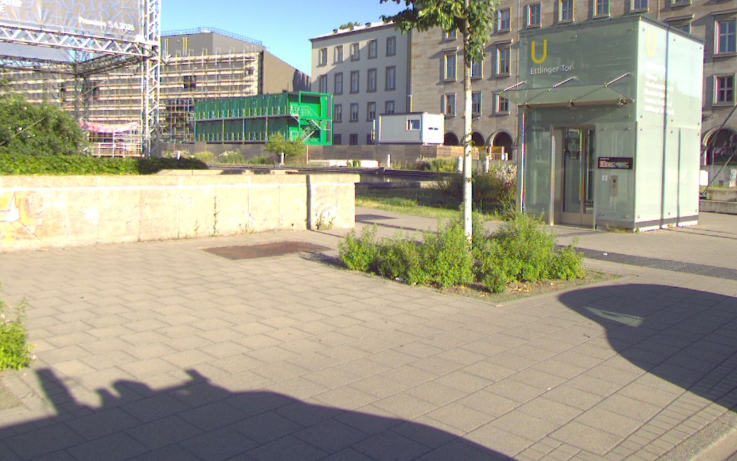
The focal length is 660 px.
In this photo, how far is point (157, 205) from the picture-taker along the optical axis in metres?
9.54

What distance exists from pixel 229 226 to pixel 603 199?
7946 millimetres

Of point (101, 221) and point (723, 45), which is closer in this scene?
point (101, 221)

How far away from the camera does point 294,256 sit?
8.64m

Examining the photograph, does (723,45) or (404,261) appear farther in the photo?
(723,45)

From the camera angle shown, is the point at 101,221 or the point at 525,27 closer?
the point at 101,221

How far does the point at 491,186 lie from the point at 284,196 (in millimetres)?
10072

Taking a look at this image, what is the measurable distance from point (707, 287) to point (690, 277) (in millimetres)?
592

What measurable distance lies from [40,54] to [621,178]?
16334 mm

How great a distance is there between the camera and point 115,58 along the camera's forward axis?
56.8 ft

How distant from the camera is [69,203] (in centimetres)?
868

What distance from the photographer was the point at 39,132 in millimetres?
14880

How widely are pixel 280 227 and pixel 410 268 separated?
4202mm

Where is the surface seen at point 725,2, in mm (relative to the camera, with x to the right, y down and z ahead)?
(28620, -17584, 52485)

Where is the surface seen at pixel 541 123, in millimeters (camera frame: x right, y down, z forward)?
(3889, -2322, 14825)

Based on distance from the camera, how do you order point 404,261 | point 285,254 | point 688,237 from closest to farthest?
1. point 404,261
2. point 285,254
3. point 688,237

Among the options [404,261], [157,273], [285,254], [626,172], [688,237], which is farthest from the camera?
[626,172]

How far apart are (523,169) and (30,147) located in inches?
436

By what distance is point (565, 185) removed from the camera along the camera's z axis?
15047mm

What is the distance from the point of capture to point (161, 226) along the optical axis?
962 cm

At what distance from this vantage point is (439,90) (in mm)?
74605

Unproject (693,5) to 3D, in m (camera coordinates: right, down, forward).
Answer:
(27.01, -17.95, 54.31)

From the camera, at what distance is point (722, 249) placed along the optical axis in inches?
422
